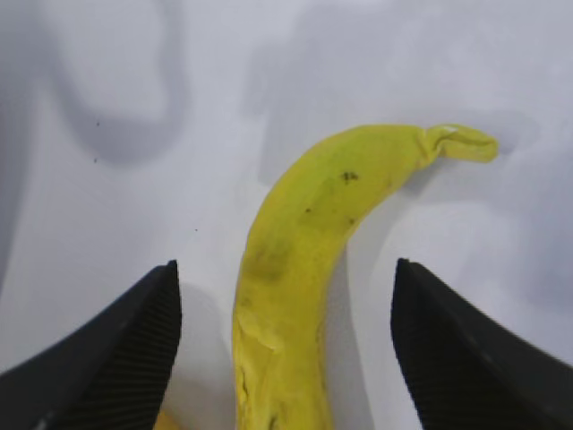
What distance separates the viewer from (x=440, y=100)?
0.174 meters

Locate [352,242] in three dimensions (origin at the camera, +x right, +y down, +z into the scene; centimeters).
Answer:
(2.5, 1.7, 17.3)

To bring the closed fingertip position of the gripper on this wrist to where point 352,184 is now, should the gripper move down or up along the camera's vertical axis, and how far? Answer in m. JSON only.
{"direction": "up", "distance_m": 0.030}

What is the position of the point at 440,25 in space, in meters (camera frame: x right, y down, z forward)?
(0.061, -0.069, 0.177)

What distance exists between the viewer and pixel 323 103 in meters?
0.181

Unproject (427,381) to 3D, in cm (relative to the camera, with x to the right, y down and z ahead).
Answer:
(3.0, 3.9, 9.5)

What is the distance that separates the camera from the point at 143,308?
0.092 m

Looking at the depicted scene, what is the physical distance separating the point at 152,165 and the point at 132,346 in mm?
117

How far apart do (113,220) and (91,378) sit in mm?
134

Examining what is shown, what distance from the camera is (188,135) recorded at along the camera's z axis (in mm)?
190

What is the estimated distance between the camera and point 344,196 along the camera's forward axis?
14.4 cm

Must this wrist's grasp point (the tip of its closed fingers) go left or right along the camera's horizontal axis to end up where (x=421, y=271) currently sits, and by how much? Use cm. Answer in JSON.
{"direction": "right", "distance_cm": 3.4}

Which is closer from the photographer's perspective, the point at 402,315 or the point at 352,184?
the point at 402,315

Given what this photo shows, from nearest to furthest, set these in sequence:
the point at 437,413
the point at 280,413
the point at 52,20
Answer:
the point at 437,413 < the point at 280,413 < the point at 52,20

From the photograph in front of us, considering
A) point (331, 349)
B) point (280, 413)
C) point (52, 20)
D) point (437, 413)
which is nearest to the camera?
point (437, 413)

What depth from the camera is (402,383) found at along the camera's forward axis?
0.165 metres

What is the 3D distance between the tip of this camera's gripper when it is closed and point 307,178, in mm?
42

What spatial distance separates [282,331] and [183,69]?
0.396 ft

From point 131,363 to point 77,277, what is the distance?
0.124 m

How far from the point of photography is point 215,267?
7.17 inches

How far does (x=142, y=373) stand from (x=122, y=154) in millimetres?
124

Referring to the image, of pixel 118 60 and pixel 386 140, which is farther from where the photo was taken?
pixel 118 60

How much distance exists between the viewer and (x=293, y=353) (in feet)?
0.456

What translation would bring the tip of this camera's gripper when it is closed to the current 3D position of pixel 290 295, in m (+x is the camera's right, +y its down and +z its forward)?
(0.002, 0.006, 0.020)

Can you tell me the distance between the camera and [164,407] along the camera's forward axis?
7.16 inches

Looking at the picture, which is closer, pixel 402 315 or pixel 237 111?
pixel 402 315

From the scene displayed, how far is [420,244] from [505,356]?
95 millimetres
